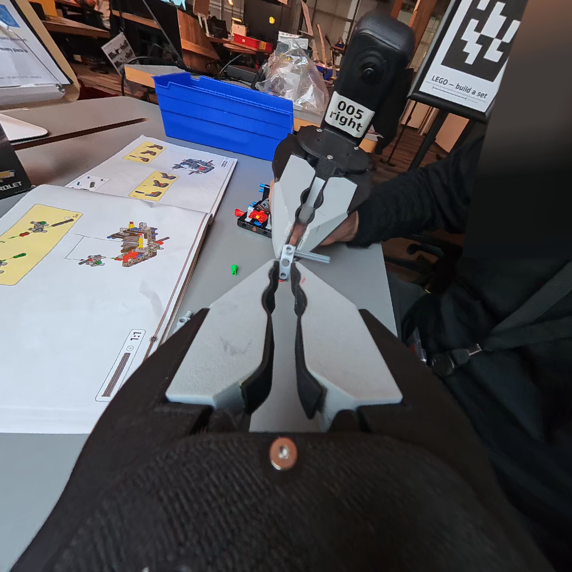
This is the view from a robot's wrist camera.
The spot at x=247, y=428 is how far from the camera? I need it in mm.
Approximately 157 mm.
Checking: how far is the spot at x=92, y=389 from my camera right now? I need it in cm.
Approximately 16.1 cm.
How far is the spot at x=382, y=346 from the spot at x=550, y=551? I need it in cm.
Approximately 37.0 cm.
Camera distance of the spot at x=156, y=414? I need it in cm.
Approximately 6.0 cm.
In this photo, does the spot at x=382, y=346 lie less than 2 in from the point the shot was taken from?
Nope.
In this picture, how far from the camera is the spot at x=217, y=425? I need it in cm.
Approximately 5.8 cm.
